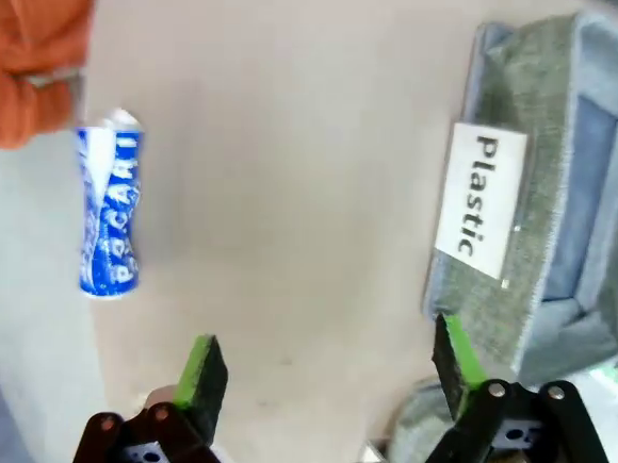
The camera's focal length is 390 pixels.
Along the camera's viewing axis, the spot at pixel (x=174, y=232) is 301 mm out.
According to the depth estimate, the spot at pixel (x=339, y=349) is 351 mm from the camera.
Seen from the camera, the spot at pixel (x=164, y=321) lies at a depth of 324 mm.
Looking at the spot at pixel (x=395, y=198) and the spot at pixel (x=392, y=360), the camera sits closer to the spot at pixel (x=395, y=198).
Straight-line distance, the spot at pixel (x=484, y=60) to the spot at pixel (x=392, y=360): 291 mm.
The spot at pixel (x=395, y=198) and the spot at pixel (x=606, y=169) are 248 mm apart.
